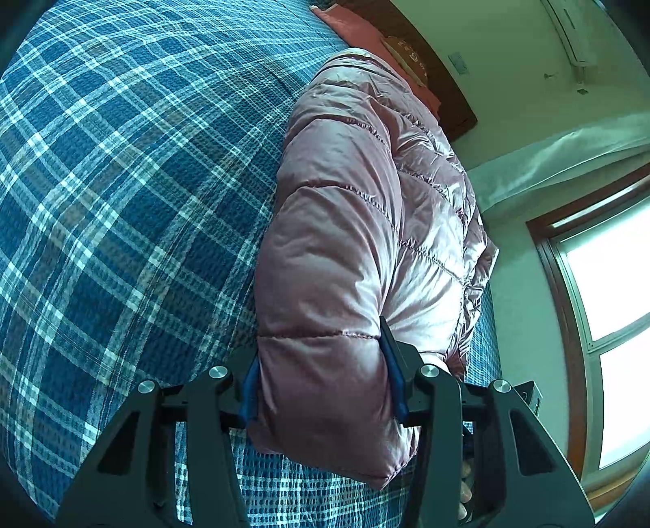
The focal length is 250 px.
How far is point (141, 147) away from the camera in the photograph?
0.300 ft

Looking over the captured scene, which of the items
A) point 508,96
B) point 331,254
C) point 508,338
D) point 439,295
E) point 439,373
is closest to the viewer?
point 439,373

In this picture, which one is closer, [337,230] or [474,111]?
[337,230]

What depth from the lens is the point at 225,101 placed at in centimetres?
14.4

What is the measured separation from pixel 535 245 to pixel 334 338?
3.737ft

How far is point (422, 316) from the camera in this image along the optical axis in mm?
126

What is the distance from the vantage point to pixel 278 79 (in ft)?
0.687

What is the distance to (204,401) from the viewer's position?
0.061m

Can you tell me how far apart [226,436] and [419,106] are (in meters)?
0.263

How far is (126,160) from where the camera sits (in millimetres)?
84

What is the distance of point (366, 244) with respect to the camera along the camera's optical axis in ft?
0.349

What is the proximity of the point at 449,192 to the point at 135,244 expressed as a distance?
195 millimetres

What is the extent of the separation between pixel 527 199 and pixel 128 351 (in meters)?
1.209

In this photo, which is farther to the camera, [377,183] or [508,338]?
[508,338]

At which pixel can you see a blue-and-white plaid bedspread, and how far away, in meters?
(134, 195), 0.086 meters

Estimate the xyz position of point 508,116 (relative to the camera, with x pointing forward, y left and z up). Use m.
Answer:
(1.225, -1.343, 1.084)

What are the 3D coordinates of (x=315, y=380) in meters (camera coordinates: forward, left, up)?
(0.083, 0.003, -0.042)

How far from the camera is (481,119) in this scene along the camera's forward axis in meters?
1.408

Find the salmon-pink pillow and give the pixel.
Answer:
(349, 20)
